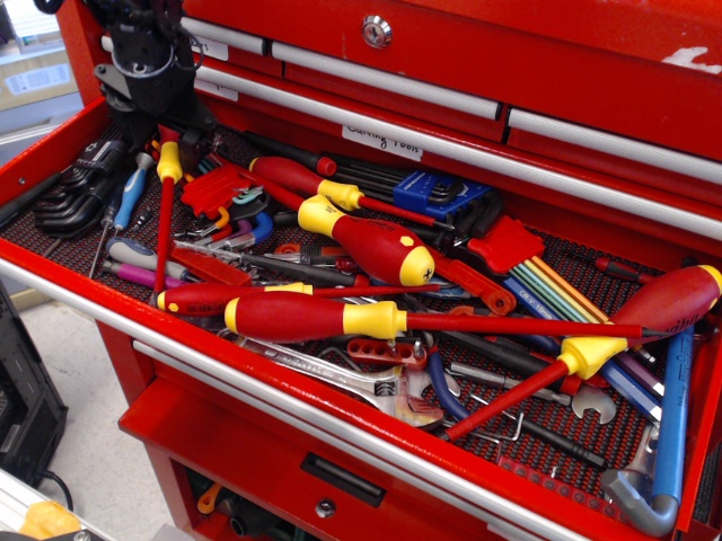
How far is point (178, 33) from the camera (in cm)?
47.3
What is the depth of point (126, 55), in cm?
45.0
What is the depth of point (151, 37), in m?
0.433
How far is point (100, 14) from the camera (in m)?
0.431
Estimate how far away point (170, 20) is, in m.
0.441
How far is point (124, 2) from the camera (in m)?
0.392
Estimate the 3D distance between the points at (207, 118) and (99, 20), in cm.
9.7
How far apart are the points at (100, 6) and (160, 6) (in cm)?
4.3
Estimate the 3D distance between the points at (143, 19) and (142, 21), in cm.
0.2
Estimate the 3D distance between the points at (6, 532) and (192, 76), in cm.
35.2
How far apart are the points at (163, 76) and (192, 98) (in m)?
0.035
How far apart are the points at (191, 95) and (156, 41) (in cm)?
6.5
